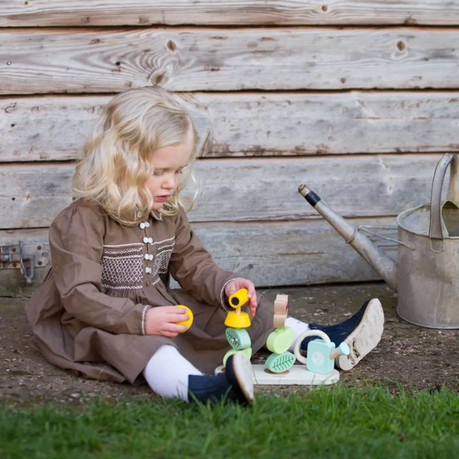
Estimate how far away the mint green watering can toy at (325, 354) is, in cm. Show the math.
Edge pixels: (299, 335), (333, 369)
True size ≈ 16.9 cm
Size in the image = sqrt((333 - 299)^2 + (369 - 335)^2) = 48 px
Focal length ≈ 690 px
Distance from the camera = focal length * true size / size in the image = 690 * 16.9 / 48 = 242.9 cm
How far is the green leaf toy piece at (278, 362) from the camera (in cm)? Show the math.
Edge pixels: (264, 364), (295, 359)
True size ≈ 11.0 cm
Size in the image = sqrt((295 - 264)^2 + (364 - 359)^2) = 31 px
Distance from the camera = focal length * true size / size in the image = 690 * 11.0 / 31 = 244.8 cm
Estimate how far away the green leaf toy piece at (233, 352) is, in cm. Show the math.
Edge pixels: (222, 359), (251, 350)
True size ≈ 10.2 cm
Size in the image = sqrt((251 - 222)^2 + (359 - 350)^2) = 30 px
Distance from the camera = focal length * true size / size in the image = 690 * 10.2 / 30 = 234.6 cm
